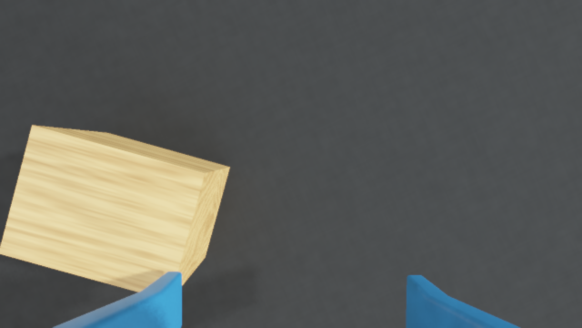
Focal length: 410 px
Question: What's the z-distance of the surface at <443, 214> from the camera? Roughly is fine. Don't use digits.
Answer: Twenty-two centimetres

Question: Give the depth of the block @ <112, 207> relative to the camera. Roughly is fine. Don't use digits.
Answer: Sixteen centimetres

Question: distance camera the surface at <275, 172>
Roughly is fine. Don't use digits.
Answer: Twenty-two centimetres

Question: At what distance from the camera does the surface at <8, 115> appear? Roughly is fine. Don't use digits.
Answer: Twenty-two centimetres

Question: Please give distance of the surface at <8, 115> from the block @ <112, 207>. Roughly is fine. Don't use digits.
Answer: Eleven centimetres

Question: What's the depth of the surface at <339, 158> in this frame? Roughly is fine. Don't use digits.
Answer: Twenty-two centimetres

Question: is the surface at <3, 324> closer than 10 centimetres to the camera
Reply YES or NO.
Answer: NO

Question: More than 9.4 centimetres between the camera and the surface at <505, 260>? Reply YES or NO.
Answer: YES

